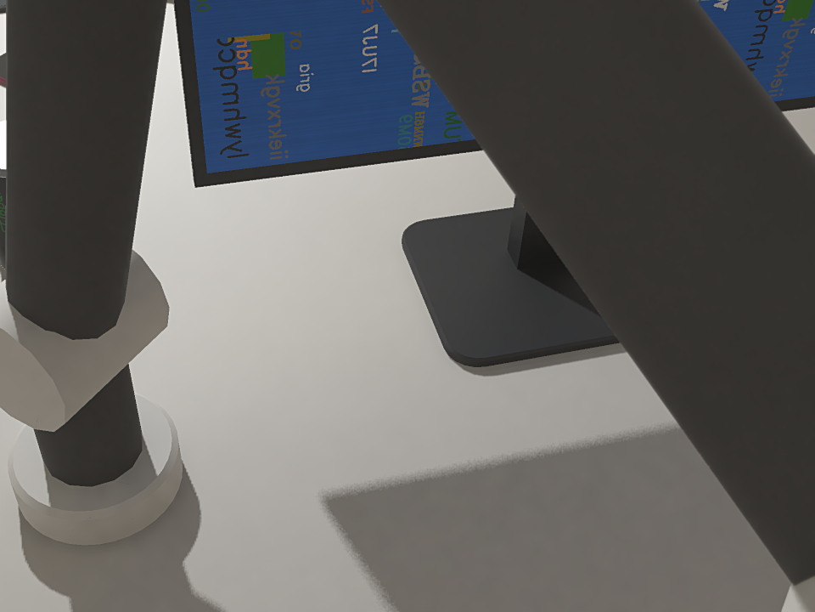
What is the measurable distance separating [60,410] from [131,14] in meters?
0.254

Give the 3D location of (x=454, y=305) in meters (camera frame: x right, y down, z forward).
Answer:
(0.037, 0.000, 0.856)

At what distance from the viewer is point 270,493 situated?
73.1 centimetres

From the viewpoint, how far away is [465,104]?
267 mm

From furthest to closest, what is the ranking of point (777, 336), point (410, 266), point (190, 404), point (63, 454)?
1. point (410, 266)
2. point (190, 404)
3. point (63, 454)
4. point (777, 336)

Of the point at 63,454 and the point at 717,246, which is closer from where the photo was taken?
the point at 717,246

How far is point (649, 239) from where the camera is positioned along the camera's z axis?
24.1 centimetres

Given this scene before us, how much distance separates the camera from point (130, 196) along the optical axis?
52.4 centimetres

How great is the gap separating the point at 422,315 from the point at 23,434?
31.3cm

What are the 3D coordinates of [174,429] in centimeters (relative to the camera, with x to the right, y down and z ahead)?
(-15.6, 8.3, 72.5)

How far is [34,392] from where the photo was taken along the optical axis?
1.960 ft

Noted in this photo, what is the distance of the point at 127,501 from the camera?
680mm

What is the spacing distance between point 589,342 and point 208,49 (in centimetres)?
36.4

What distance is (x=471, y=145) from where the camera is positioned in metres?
0.775

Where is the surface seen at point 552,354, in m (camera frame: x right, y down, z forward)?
(0.111, 0.037, 0.833)

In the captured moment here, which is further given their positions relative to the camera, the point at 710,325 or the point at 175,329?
the point at 175,329

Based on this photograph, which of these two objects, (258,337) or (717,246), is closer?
(717,246)

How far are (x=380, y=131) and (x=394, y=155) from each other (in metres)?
0.024

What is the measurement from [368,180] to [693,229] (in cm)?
75.7

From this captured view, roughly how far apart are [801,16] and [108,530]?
0.593 m

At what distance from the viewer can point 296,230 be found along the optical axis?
92.7 cm

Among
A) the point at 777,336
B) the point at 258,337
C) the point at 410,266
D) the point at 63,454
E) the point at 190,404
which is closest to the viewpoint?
the point at 777,336

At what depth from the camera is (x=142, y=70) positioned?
460mm
